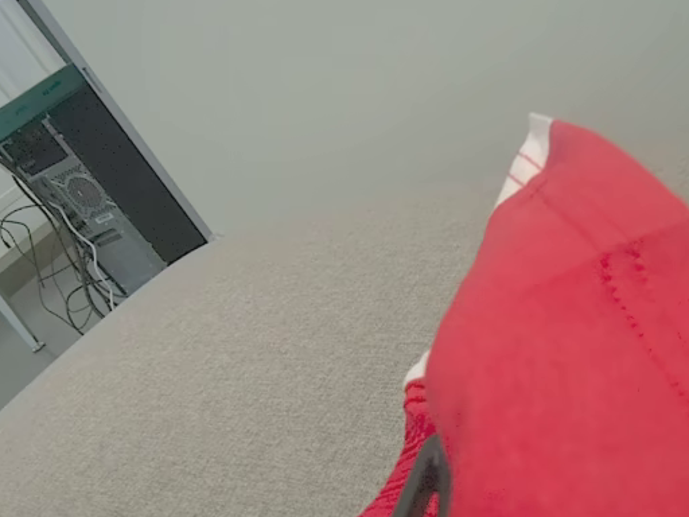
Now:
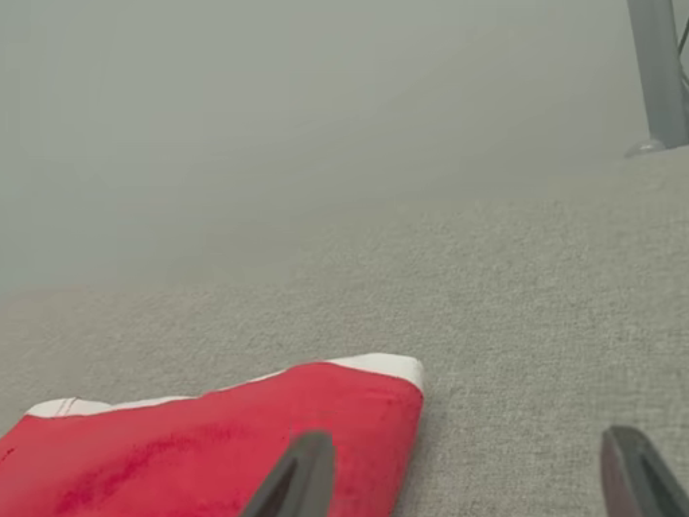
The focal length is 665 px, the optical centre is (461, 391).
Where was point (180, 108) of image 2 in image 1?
[449, 28]
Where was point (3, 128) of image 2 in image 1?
[266, 52]
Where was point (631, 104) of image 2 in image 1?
out of view
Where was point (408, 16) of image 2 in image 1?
out of view
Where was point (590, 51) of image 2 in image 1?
out of view
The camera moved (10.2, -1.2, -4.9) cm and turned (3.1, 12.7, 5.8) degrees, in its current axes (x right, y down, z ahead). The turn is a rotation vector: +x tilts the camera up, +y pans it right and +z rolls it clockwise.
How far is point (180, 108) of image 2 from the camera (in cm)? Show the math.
Same point in image 1: (449, 28)
Lens distortion: small
Corrected for the turn = (449, 28) rotated by (-3.1, -12.7, -5.8) degrees = (265, 72)
Disparity in x = 265 - 180 = 85 px
Pixels from centre = 265 - 461 = -196 px
Depth = (focal length * move right - pixels from centre * move ahead) / disparity = (665 * 10.2 - (-196) * (-4.9)) / 85 = (6783 - 960.4) / 85 = 5822.6 / 85 = 68.5 cm
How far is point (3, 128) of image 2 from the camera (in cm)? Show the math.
Same point in image 1: (266, 52)
Lens distortion: too large to triangulate
Estimated depth: about 72.8 cm
